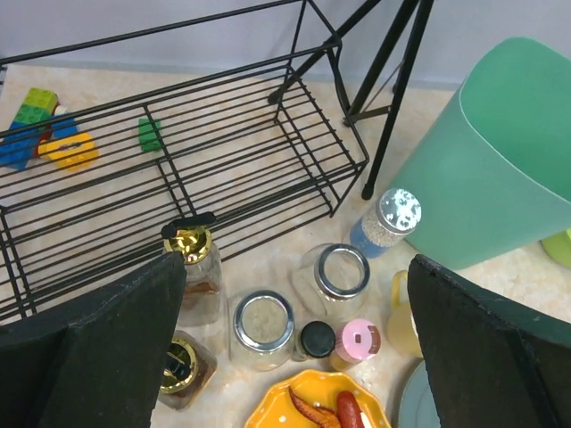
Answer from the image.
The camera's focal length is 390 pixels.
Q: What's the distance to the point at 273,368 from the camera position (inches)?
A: About 18.6 inches
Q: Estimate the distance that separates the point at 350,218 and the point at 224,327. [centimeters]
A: About 25.8 centimeters
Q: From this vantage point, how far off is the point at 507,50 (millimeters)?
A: About 481 millimeters
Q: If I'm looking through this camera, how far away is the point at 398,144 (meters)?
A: About 0.705 meters
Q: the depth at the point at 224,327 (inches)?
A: About 20.5 inches
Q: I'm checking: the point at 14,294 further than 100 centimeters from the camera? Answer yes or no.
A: No
